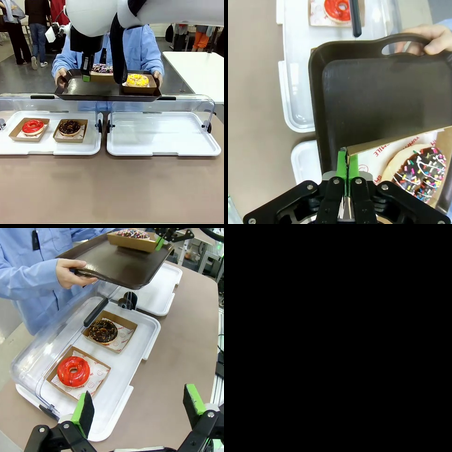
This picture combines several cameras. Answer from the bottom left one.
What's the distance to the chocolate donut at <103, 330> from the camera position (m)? 0.547 m.
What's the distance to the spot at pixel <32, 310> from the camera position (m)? 0.608 m.
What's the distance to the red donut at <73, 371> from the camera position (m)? 0.458 m.
